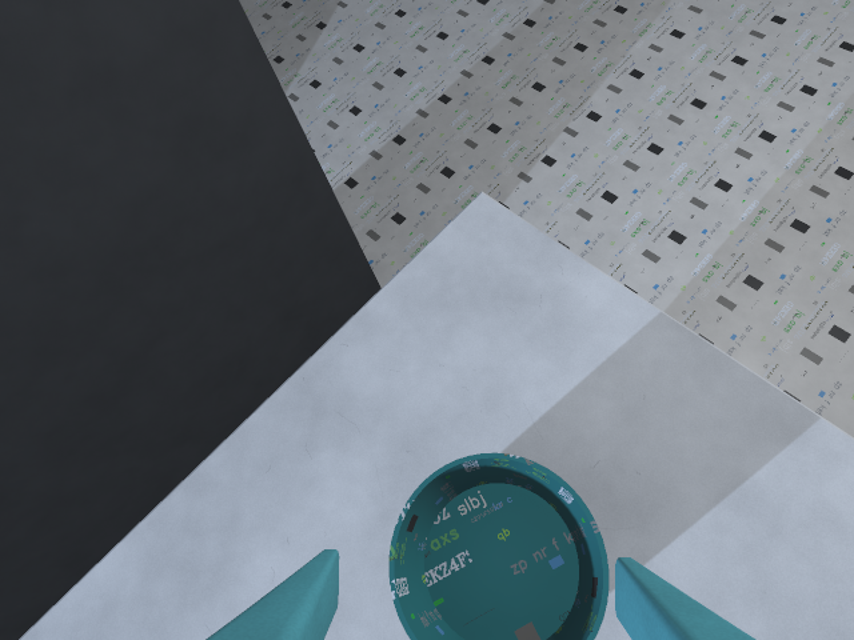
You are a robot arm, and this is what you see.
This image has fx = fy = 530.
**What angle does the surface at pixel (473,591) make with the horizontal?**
0°

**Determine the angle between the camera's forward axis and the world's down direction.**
26°

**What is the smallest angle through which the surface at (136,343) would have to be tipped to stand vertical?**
0°

